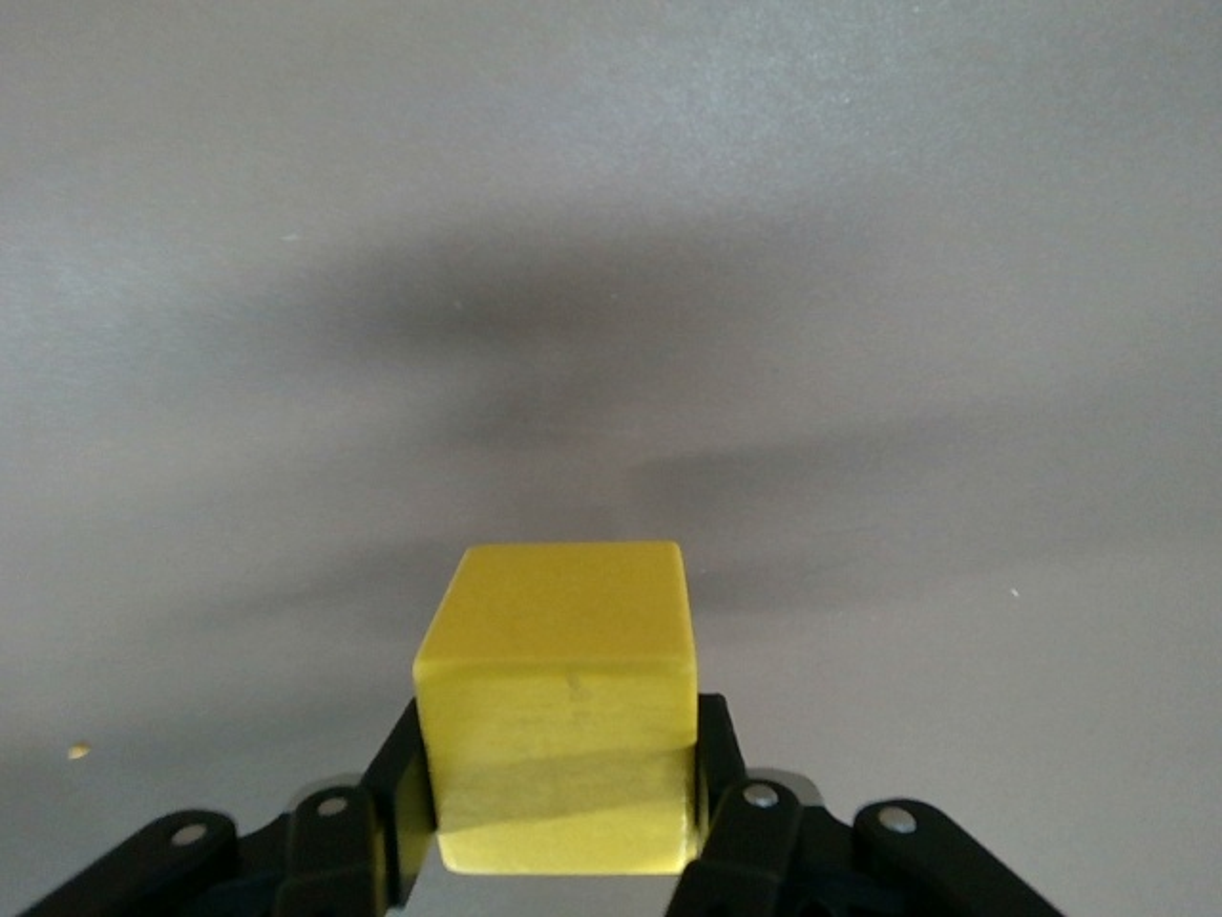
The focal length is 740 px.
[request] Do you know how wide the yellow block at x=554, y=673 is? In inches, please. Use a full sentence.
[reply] The physical width of the yellow block at x=554, y=673 comes out to 2.0 in.
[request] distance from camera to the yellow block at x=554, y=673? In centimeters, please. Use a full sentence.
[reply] Measured from the camera, the yellow block at x=554, y=673 is 13.0 cm away.
